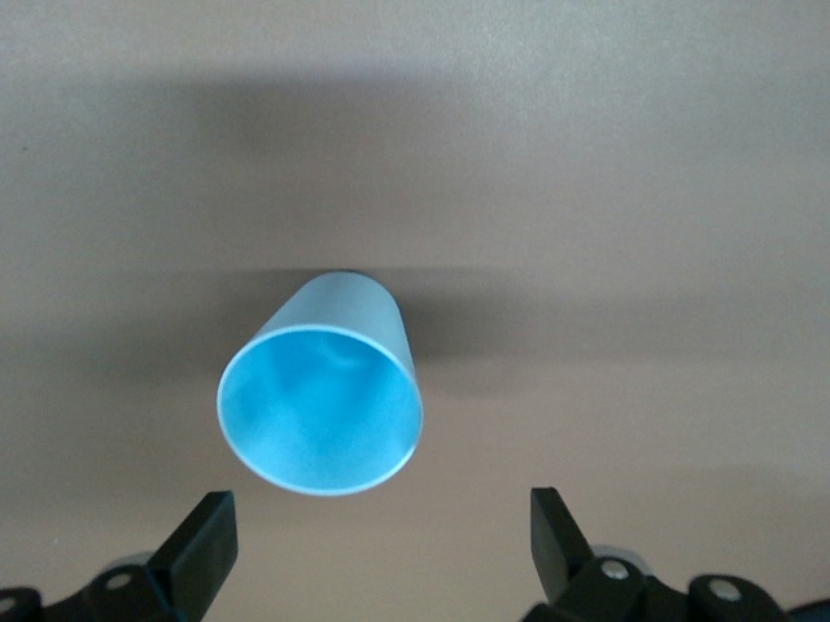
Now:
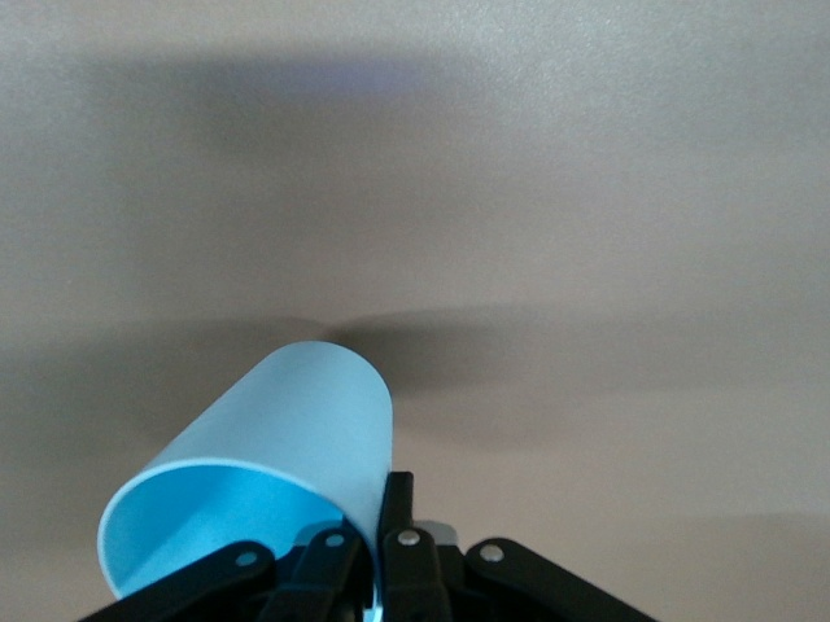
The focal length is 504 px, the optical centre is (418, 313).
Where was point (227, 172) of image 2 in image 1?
[290, 154]
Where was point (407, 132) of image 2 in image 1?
[441, 124]
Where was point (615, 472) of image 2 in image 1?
[607, 426]
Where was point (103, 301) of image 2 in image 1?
[176, 261]
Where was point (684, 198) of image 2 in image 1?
[667, 185]
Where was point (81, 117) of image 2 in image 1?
[173, 105]
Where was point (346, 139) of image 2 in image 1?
[391, 128]
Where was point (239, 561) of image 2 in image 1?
on the gripper
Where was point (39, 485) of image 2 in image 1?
[104, 427]
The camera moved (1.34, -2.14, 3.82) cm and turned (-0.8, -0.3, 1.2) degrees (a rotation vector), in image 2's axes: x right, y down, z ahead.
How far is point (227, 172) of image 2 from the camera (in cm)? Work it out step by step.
Same point in image 1: (290, 154)
Lens distortion: small
With the camera's turn undone = (290, 154) rotated by (0.8, 0.3, -1.2) degrees = (289, 149)
Disparity in x = 289 - 227 = 62 px
Pixels from centre = 289 - 418 = -129 px
Depth = (focal length · move right - pixels from centre · move ahead) / disparity = (504 · 1.34 - (-129) · 3.82) / 62 = (675.36 - (-492.78)) / 62 = 1168.14 / 62 = 18.8 cm
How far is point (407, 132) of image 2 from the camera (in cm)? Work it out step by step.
Same point in image 1: (441, 124)
Lens distortion: small
With the camera's turn undone = (441, 124) rotated by (0.8, 0.3, -1.2) degrees = (440, 115)
Disparity in x = 440 - 407 = 33 px
Pixels from centre = 440 - 418 = 22 px
Depth = (focal length · move right - pixels from centre · move ahead) / disparity = (504 · 1.34 - 22 · 3.82) / 33 = (675.36 - 84.04) / 33 = 591.32 / 33 = 17.9 cm
